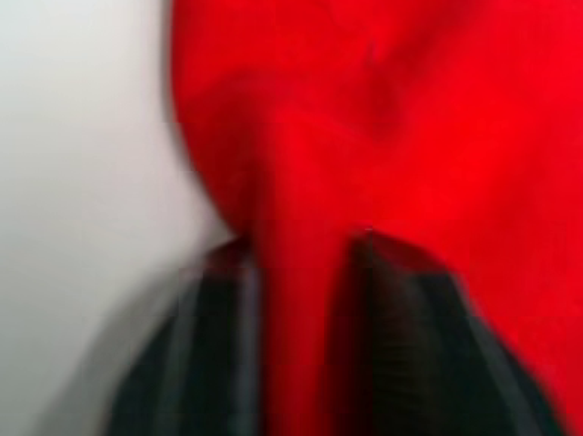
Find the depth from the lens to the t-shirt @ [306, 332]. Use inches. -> 3.2 in
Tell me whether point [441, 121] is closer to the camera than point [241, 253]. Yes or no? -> no
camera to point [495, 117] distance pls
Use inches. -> 4.8 in
